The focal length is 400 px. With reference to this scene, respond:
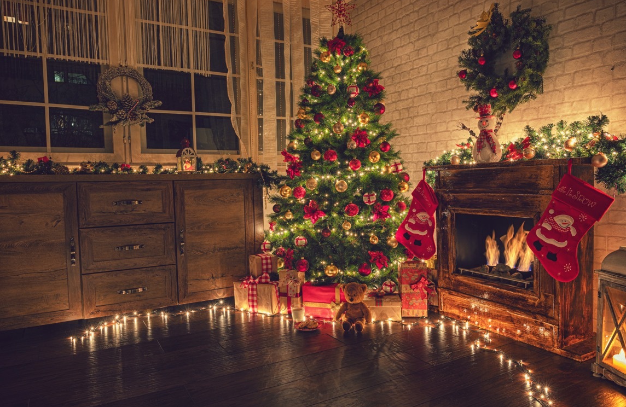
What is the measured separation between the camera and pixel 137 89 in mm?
3343

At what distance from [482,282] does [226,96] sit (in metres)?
2.81

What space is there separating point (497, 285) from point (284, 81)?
272 centimetres

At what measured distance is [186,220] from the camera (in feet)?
9.91

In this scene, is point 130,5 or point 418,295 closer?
point 418,295

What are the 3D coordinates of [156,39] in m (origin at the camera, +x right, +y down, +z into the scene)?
(-1.37, -1.44, 3.46)

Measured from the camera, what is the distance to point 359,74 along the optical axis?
297 centimetres

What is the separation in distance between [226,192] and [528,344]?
2.31 metres

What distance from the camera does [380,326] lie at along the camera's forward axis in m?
2.59

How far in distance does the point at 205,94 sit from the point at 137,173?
3.97 feet

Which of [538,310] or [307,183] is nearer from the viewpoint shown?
[538,310]

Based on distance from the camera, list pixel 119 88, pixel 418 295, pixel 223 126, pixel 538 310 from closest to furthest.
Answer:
pixel 538 310, pixel 418 295, pixel 119 88, pixel 223 126

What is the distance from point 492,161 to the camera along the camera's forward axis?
2488 millimetres

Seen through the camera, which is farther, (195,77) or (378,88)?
(195,77)

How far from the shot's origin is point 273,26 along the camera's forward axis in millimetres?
3876

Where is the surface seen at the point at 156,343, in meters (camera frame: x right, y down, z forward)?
(-0.95, 0.85, 2.40)

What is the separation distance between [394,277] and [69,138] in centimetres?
287

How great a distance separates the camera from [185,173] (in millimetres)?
3078

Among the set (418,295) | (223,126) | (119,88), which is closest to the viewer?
(418,295)

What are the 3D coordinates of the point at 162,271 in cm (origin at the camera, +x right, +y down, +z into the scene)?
(-112, 51, 295)

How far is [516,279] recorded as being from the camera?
2355 millimetres

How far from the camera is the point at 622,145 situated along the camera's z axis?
2.01 meters

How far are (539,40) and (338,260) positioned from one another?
1.99m
